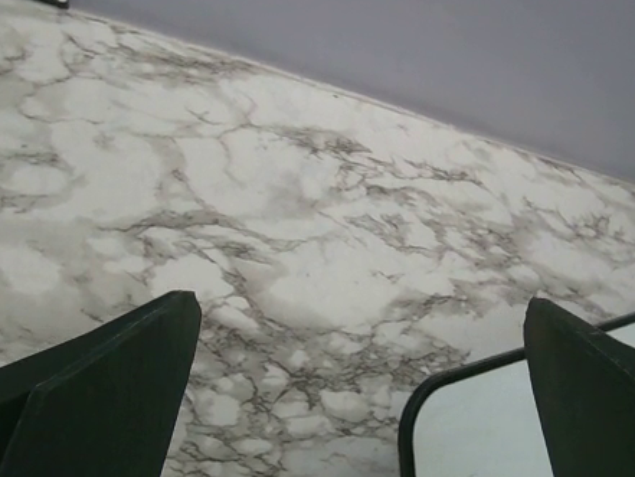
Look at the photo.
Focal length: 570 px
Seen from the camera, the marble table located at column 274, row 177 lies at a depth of 50.9 centimeters.
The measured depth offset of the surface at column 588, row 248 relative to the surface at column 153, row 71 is 12.8 centimeters.
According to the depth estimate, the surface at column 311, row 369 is 42.3 centimeters from the camera.
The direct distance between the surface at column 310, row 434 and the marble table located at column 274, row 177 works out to 22.4 centimeters.
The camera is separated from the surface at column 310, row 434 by 39.6 centimeters.
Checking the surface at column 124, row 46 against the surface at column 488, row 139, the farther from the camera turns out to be the surface at column 488, row 139.
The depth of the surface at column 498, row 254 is 57.6 centimeters.
